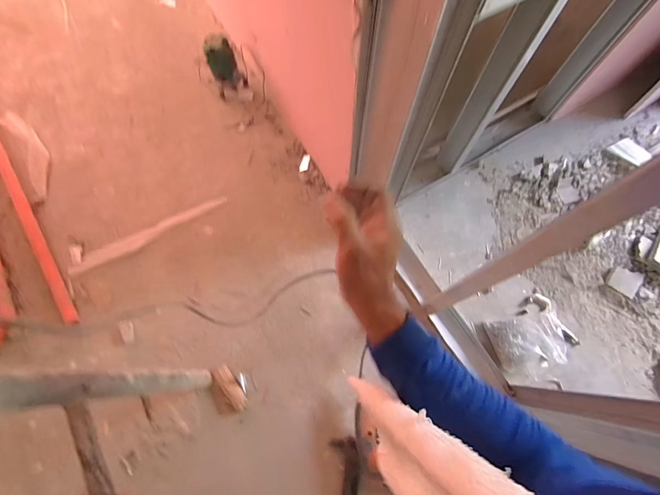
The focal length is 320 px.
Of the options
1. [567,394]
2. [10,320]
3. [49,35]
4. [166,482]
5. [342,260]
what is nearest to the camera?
[342,260]

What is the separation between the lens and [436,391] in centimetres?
32.3

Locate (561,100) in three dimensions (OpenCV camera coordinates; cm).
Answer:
(71.7, -45.6, 100.8)

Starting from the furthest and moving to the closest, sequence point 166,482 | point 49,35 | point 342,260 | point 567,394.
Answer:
point 49,35 → point 166,482 → point 567,394 → point 342,260

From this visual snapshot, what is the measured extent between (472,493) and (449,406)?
109 millimetres

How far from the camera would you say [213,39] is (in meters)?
0.987

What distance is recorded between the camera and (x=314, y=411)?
831 millimetres

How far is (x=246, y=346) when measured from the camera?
88.3 centimetres

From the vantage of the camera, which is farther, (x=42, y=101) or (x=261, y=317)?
(x=42, y=101)

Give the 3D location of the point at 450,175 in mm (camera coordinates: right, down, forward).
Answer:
(376, -224, 1015)

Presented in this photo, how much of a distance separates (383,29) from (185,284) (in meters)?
0.795

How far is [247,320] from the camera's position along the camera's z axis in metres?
0.896

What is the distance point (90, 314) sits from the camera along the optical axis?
0.899 meters

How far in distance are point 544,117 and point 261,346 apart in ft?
3.769

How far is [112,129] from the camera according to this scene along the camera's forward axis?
1100 mm

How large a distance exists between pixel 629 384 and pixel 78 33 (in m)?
2.115

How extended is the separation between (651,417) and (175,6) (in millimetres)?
1799

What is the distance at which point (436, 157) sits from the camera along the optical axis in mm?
1023

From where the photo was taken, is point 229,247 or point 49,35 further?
point 49,35

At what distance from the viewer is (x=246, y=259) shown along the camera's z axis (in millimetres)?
949

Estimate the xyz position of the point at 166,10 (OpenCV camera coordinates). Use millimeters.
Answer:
(-636, -919, 1260)

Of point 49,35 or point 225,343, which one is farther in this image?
point 49,35

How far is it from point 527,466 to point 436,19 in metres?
0.461
